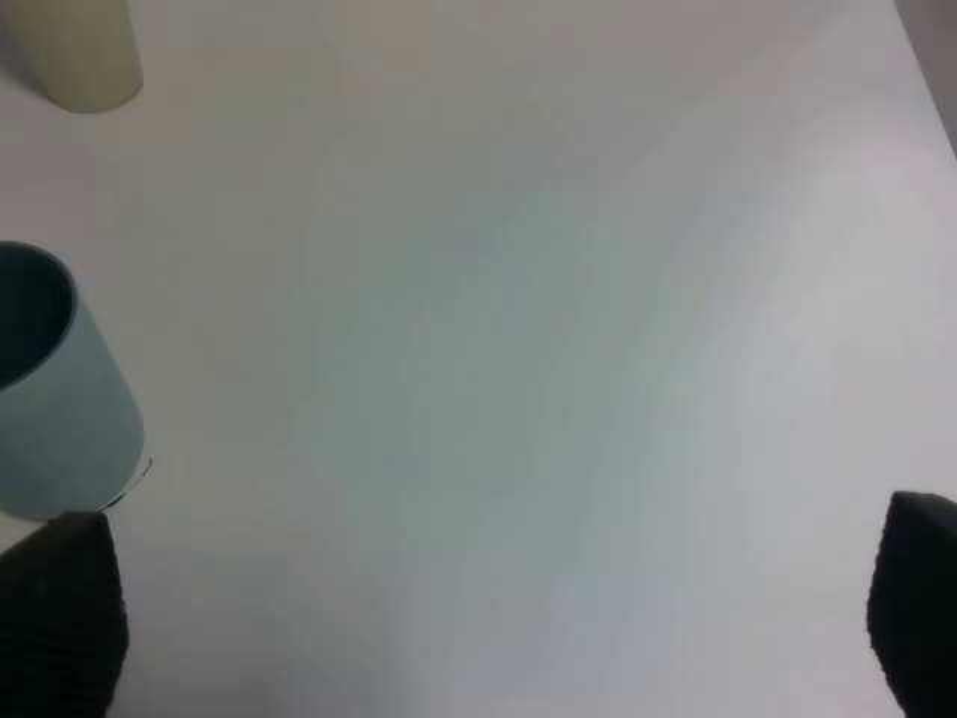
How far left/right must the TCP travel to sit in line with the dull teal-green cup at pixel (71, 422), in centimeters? About 11.6 cm left.
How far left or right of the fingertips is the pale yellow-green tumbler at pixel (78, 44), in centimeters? Estimate: 16.8 cm left.
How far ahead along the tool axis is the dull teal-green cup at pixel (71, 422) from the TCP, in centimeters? About 14.2 cm.
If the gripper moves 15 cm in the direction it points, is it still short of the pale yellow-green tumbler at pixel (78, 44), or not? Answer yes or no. Yes
